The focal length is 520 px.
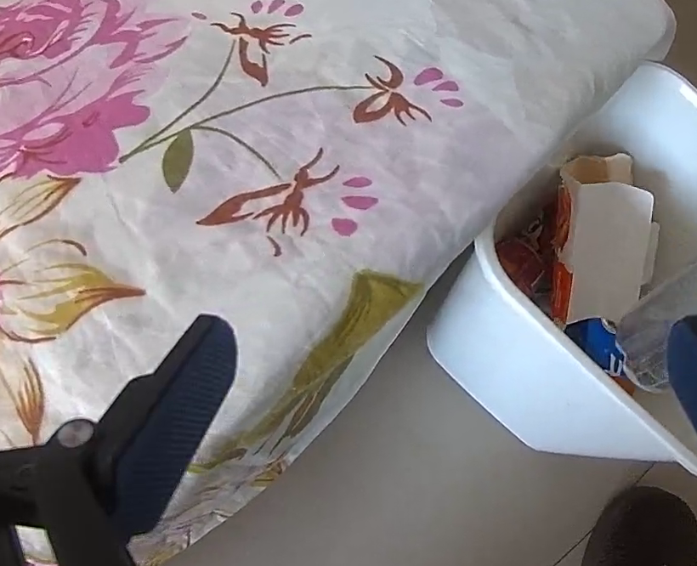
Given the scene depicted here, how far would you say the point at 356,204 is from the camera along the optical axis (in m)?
0.193

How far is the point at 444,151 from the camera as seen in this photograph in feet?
0.669

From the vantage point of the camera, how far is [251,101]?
0.678 feet

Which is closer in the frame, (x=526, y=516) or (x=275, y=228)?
(x=275, y=228)

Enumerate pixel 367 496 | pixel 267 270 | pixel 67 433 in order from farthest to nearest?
pixel 367 496, pixel 267 270, pixel 67 433

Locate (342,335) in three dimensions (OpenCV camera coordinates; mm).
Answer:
(-3, 19, 186)

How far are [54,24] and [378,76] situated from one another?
173 millimetres

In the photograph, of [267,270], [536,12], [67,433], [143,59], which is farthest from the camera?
[536,12]

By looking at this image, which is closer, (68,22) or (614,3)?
(68,22)

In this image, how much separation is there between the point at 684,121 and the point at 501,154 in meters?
0.214

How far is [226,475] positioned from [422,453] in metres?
0.283

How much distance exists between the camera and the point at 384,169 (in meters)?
0.199

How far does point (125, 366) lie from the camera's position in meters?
0.170

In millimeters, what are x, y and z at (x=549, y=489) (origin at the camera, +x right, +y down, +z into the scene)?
(183, 212, 460)

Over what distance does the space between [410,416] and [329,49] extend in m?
0.348

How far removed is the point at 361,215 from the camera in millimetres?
191

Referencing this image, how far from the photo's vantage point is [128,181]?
0.191 meters

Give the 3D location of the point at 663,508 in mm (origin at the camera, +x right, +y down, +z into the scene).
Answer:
(288, 241, 413)

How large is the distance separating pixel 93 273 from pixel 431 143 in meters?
0.143

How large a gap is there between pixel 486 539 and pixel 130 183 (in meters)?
0.431

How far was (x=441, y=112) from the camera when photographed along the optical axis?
211mm

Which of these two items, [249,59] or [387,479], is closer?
[249,59]

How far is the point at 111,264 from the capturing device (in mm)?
181
